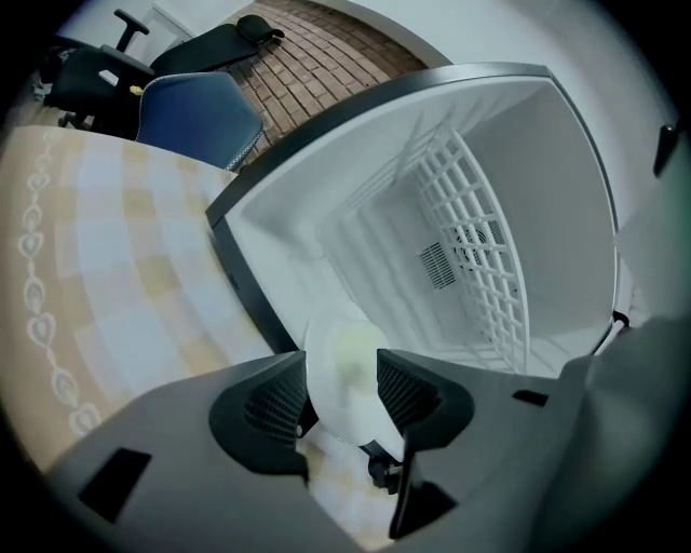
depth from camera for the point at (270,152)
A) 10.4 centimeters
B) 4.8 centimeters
A

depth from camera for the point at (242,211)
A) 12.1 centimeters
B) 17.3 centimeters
A

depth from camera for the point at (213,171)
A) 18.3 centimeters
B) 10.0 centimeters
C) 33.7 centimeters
A

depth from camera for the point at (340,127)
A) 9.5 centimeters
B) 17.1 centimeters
A

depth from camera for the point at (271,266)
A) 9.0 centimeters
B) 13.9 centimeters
B

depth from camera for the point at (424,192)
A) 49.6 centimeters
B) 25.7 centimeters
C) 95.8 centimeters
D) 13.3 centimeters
B

